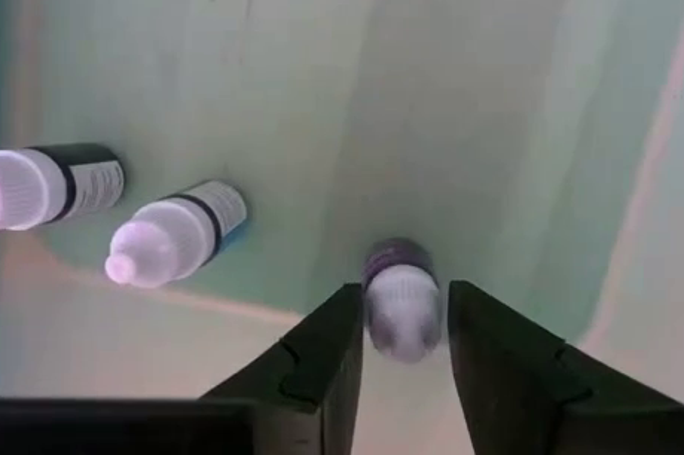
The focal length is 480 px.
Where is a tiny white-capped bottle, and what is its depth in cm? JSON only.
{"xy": [20, 189], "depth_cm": 10.0}
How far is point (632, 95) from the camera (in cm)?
12.2
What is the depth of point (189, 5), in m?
0.12
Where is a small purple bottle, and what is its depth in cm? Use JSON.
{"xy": [402, 293], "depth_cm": 10.0}
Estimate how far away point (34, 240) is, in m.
0.14
